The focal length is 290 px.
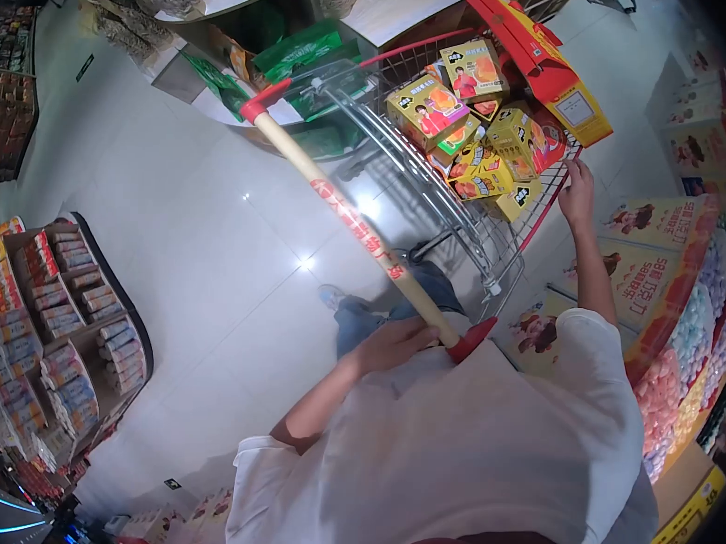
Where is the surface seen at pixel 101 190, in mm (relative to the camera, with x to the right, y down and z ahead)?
(-1659, -536, 1200)

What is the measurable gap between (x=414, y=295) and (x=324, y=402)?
0.650ft

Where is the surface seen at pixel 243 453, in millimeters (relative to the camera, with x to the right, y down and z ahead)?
(-143, 226, 278)

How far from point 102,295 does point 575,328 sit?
2.12 meters

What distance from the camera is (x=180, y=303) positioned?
55.87 inches

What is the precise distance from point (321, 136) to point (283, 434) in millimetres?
972

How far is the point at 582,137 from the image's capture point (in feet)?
1.50

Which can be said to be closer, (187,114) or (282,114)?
(282,114)

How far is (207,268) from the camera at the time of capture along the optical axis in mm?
1393

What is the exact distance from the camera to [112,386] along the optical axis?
3.877 ft

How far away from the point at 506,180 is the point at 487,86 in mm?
212

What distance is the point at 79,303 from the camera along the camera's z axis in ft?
3.38

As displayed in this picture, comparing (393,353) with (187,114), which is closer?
(393,353)

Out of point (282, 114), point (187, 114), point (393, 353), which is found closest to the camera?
point (393, 353)

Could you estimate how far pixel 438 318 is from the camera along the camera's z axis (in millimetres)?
406

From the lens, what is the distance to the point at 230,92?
1.746ft

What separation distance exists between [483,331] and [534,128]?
1.464ft

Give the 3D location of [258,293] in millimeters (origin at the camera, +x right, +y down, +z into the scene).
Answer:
(-559, 117, 1460)

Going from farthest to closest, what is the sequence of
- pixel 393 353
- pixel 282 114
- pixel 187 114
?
pixel 187 114 > pixel 282 114 > pixel 393 353

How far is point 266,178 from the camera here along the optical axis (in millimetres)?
1274

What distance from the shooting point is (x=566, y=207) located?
413 mm

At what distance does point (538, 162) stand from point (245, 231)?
129.9 cm
